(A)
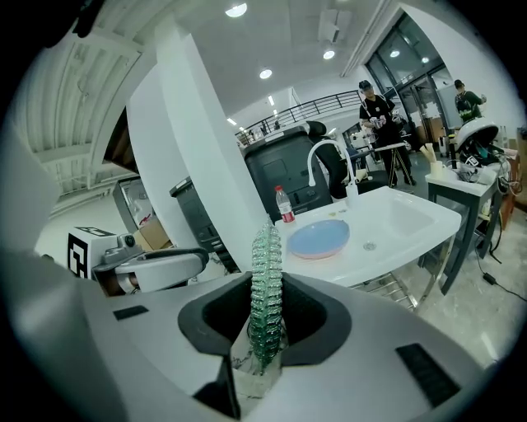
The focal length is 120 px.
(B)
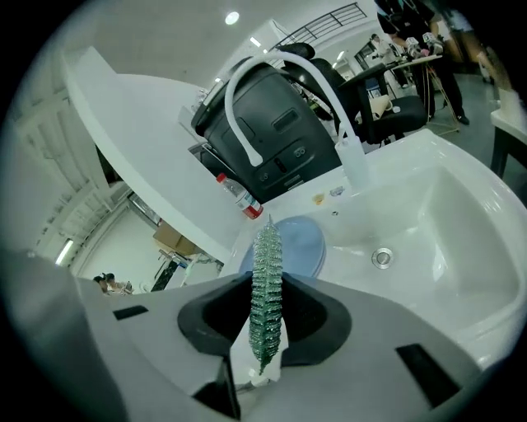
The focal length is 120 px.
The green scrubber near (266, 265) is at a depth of 7.9 cm.
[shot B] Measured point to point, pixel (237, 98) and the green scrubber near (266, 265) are 67.3 cm apart.
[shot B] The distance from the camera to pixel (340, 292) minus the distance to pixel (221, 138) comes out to -53.4 cm.
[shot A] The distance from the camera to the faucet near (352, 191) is 53.0 cm.
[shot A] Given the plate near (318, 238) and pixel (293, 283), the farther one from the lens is the plate near (318, 238).
